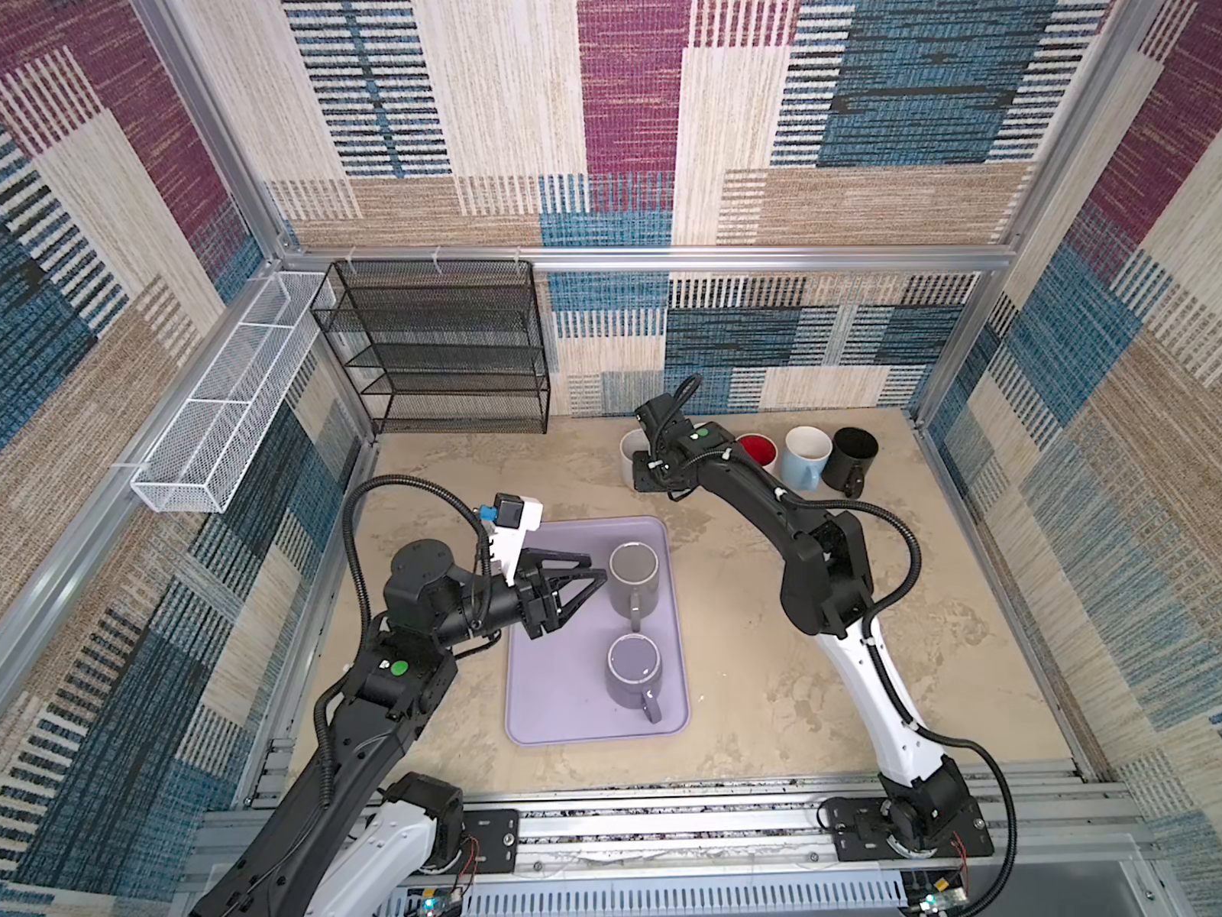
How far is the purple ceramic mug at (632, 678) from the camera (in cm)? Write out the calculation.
Actual span ≈ 7.9 cm
Opposite edges: (604, 678), (661, 678)
Span in the image = 661 - 604 = 57 px
Focal length ≈ 580 px
Depth = focal length · actual span / span in the image = 580 · 7.9 / 57 = 80.4 cm
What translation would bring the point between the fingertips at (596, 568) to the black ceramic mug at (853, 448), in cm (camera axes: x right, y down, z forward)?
44.6, -15.6, 37.1
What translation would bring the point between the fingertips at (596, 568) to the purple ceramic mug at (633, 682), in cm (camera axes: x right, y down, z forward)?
4.5, 17.5, 12.0
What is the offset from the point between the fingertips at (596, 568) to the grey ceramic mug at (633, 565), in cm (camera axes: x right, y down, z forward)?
4.7, 2.8, 20.7
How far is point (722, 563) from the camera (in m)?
1.015
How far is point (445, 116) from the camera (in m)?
0.804
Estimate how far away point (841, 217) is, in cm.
93.9
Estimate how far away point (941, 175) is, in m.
0.885
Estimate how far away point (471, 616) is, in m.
0.598
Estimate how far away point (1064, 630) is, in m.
0.888
